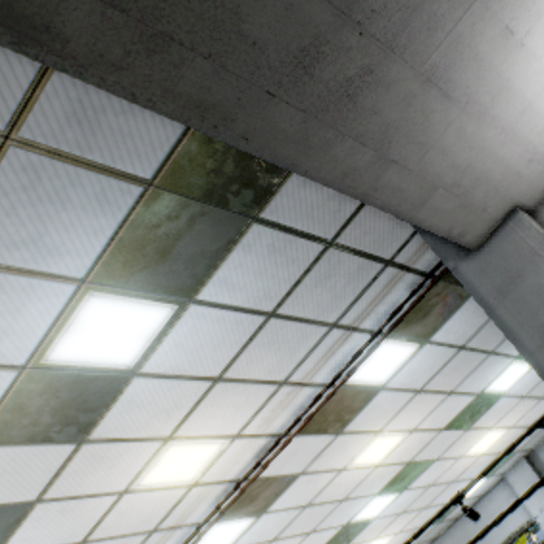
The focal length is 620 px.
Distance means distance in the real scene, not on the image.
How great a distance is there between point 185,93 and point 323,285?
336 centimetres

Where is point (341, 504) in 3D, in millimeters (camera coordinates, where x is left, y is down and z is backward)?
(-1216, 3819, -10267)

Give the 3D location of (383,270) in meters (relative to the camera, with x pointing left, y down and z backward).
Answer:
(-1.13, -0.02, -5.98)

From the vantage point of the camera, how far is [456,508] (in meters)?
14.3

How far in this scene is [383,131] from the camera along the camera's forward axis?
3220 mm

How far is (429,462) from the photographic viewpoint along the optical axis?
10891mm

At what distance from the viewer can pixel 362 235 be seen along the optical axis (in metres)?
5.45

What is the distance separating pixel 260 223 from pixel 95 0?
107 inches

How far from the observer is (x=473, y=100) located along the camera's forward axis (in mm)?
3329

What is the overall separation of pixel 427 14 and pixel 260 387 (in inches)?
178

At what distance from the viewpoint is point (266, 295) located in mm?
5488

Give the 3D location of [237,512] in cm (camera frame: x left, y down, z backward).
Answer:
(38, 319, -854)

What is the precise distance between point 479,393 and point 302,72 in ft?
26.6

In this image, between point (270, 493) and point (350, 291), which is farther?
point (270, 493)

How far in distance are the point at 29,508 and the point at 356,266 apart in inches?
149

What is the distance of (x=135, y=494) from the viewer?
698 centimetres

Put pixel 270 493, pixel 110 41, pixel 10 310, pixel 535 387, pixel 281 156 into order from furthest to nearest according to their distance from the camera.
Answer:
1. pixel 535 387
2. pixel 270 493
3. pixel 10 310
4. pixel 281 156
5. pixel 110 41

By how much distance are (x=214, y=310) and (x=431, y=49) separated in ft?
10.0

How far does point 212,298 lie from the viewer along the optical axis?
522 cm

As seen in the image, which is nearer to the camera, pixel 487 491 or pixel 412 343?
pixel 412 343

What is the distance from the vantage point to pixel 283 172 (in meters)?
4.54

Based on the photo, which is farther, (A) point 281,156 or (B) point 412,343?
(B) point 412,343

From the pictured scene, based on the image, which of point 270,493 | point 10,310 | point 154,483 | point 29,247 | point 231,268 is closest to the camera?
point 29,247
